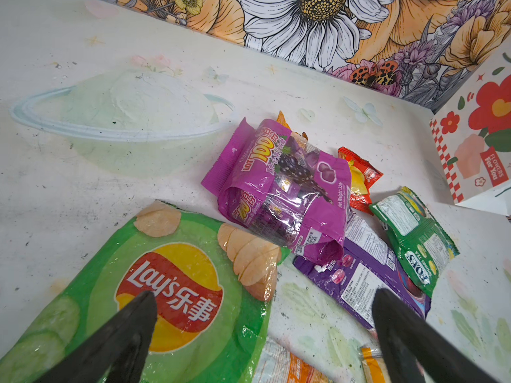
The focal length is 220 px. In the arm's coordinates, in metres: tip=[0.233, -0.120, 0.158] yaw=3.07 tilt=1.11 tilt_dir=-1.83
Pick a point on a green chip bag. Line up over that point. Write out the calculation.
Green chip bag: pixel (424, 246)
Where the gripper would land: (223, 322)
Error right in the picture: about 0.290 m
Error up in the picture: about 0.096 m
Picture right, in the arm's axes = (cos(yaw), sin(yaw)) = (cos(3.07), sin(3.07)) = (-0.997, 0.072)
Picture up, in the arm's axes = (-sin(yaw), cos(yaw)) = (-0.072, -0.997)
Move = error right * picture right + error up * picture up = 0.290 * (-0.997, 0.072) + 0.096 * (-0.072, -0.997) = (-0.296, -0.075) m
Target = tip + move = (0.233, -0.120) + (-0.296, -0.075) = (-0.063, -0.195) m
Length of the move = sqrt((-0.296)^2 + (-0.075)^2) = 0.305 m
Already lined up (within 0.02 m)? 0.305 >= 0.02, so no
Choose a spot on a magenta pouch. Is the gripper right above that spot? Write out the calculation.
Magenta pouch: pixel (279, 185)
Where the gripper would land: (223, 322)
Error right in the picture: about 0.046 m
Error up in the picture: about 0.120 m
Picture right, in the arm's axes = (cos(yaw), sin(yaw)) = (cos(3.07), sin(3.07)) = (-0.997, 0.072)
Picture up, in the arm's axes = (-sin(yaw), cos(yaw)) = (-0.072, -0.997)
Move = error right * picture right + error up * picture up = 0.046 * (-0.997, 0.072) + 0.120 * (-0.072, -0.997) = (-0.055, -0.116) m
Target = tip + move = (0.233, -0.120) + (-0.055, -0.116) = (0.178, -0.236) m
Length of the move = sqrt((-0.055)^2 + (-0.116)^2) = 0.128 m
Lined up (within 0.02 m)? 0.128 >= 0.02, so no
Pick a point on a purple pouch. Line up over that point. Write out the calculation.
Purple pouch: pixel (351, 278)
Where the gripper would land: (223, 322)
Error right in the picture: about 0.153 m
Error up in the picture: about 0.046 m
Picture right, in the arm's axes = (cos(yaw), sin(yaw)) = (cos(3.07), sin(3.07)) = (-0.997, 0.072)
Picture up, in the arm's axes = (-sin(yaw), cos(yaw)) = (-0.072, -0.997)
Move = error right * picture right + error up * picture up = 0.153 * (-0.997, 0.072) + 0.046 * (-0.072, -0.997) = (-0.156, -0.035) m
Target = tip + move = (0.233, -0.120) + (-0.156, -0.035) = (0.077, -0.155) m
Length of the move = sqrt((-0.156)^2 + (-0.035)^2) = 0.160 m
Already lined up (within 0.02 m)? 0.160 >= 0.02, so no
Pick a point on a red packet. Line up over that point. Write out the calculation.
Red packet: pixel (366, 174)
Where the gripper would land: (223, 322)
Error right in the picture: about 0.225 m
Error up in the picture: about 0.206 m
Picture right, in the arm's axes = (cos(yaw), sin(yaw)) = (cos(3.07), sin(3.07)) = (-0.997, 0.072)
Picture up, in the arm's axes = (-sin(yaw), cos(yaw)) = (-0.072, -0.997)
Move = error right * picture right + error up * picture up = 0.225 * (-0.997, 0.072) + 0.206 * (-0.072, -0.997) = (-0.239, -0.189) m
Target = tip + move = (0.233, -0.120) + (-0.239, -0.189) = (-0.006, -0.309) m
Length of the move = sqrt((-0.239)^2 + (-0.189)^2) = 0.305 m
Already lined up (within 0.02 m)? 0.305 >= 0.02, so no
